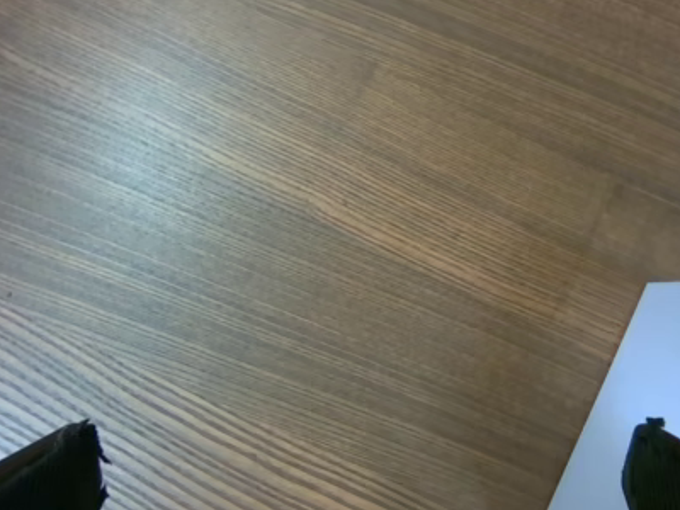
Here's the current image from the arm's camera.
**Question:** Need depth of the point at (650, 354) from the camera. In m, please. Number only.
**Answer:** 0.295

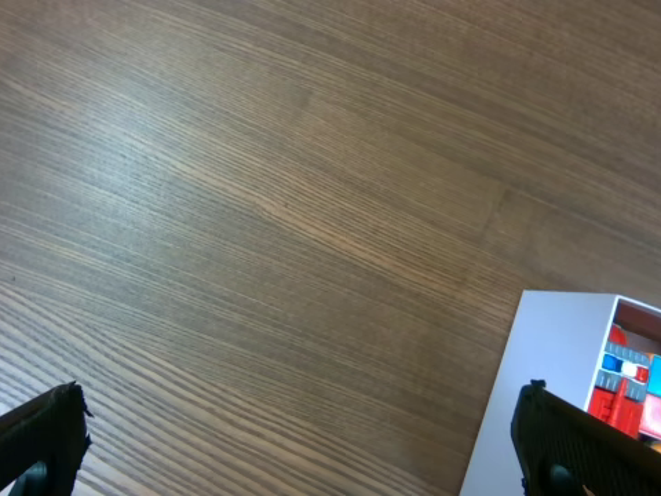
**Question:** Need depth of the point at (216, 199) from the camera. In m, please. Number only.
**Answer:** 0.317

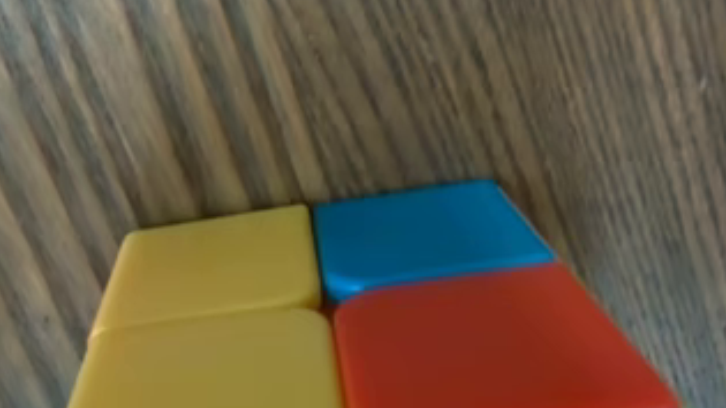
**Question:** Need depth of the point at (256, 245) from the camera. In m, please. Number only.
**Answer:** 0.091

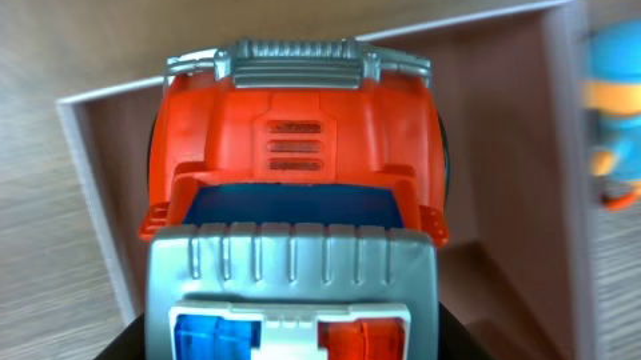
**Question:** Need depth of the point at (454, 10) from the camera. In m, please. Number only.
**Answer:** 0.257

